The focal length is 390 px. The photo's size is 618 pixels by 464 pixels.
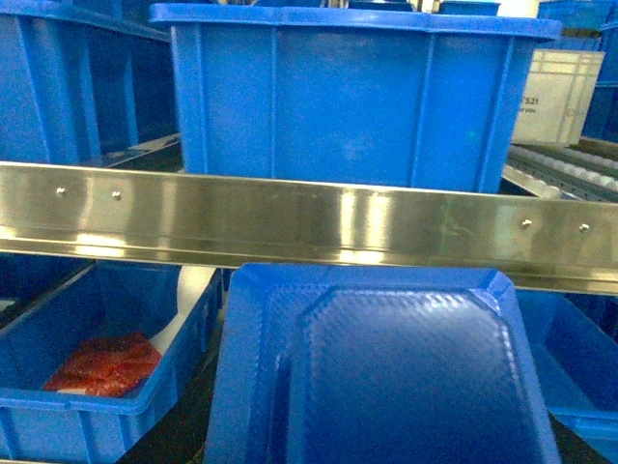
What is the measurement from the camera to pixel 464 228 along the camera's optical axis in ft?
1.242

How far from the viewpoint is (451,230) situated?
380 millimetres

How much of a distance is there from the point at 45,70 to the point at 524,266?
0.506m

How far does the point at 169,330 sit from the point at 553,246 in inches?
34.12

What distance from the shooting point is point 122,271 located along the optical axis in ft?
3.361

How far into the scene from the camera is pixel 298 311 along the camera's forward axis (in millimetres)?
73

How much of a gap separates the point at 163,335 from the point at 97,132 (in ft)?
2.162

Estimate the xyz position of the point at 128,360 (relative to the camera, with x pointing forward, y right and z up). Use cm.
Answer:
(87.5, -42.5, -26.6)

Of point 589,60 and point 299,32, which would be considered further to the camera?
point 589,60

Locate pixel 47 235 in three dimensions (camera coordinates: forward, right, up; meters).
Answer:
(0.390, -0.271, 0.007)

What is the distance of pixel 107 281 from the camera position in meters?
1.029

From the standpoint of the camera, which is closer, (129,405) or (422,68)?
(422,68)

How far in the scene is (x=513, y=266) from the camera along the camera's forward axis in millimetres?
396

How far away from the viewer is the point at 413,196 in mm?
366

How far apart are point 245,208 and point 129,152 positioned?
0.665ft

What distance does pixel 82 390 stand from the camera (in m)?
0.798

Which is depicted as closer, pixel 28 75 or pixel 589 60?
pixel 28 75
